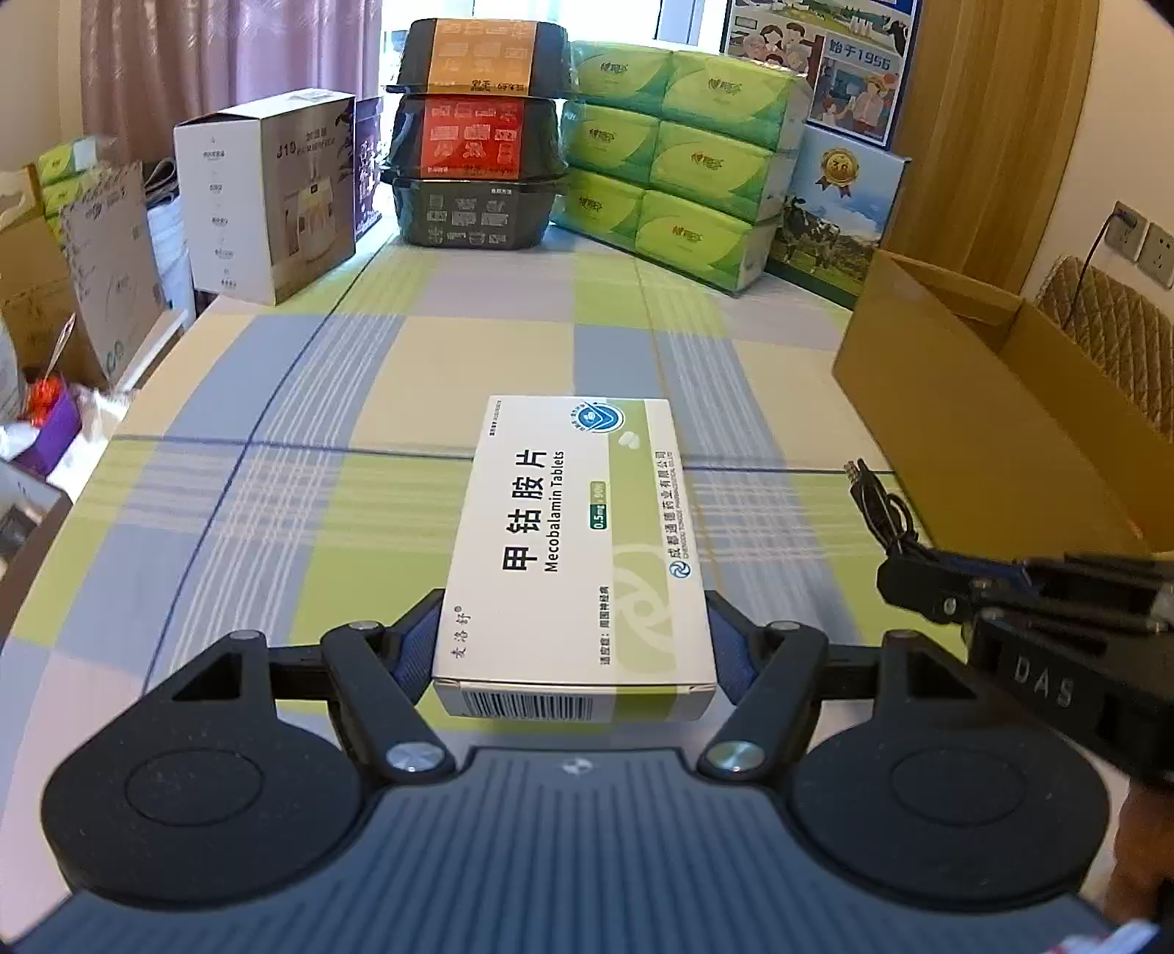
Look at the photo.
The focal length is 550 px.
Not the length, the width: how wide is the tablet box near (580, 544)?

About 2.7 inches.

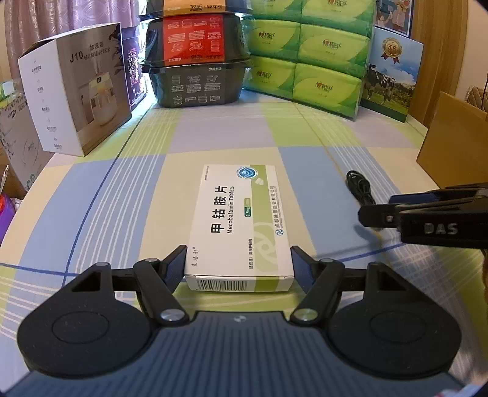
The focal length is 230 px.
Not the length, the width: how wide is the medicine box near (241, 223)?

About 2.6 inches.

